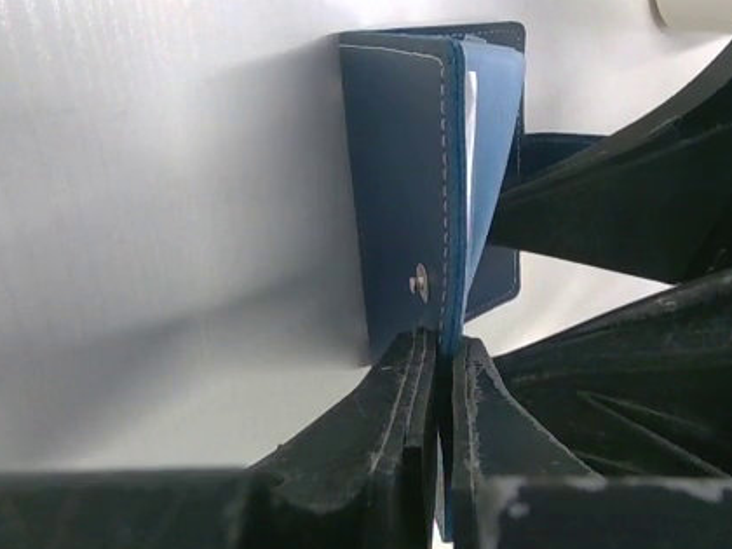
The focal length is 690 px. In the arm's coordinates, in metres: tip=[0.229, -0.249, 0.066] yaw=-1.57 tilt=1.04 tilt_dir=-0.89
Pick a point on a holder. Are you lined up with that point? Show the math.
Holder: at (405, 176)
Going straight down, the gripper lands at: (273, 280)
Error right in the image ≈ 0.019 m
Error up in the image ≈ 0.029 m
Image right, in the arm's axes = (cos(yaw), sin(yaw)) = (cos(-1.57), sin(-1.57)) = (0.001, -1.000)
Image up, in the arm's axes = (-sin(yaw), cos(yaw)) = (1.000, 0.001)
Move = error right × image right + error up × image up = 0.019 × (0.001, -1.000) + 0.029 × (1.000, 0.001) = (0.029, -0.019) m
Target = tip + move = (0.229, -0.249) + (0.029, -0.019) = (0.258, -0.268) m
Distance to move = √(0.029² + (-0.019)²) = 0.035 m
Lined up (within 0.02 m)? 0.035 ≥ 0.02, so no
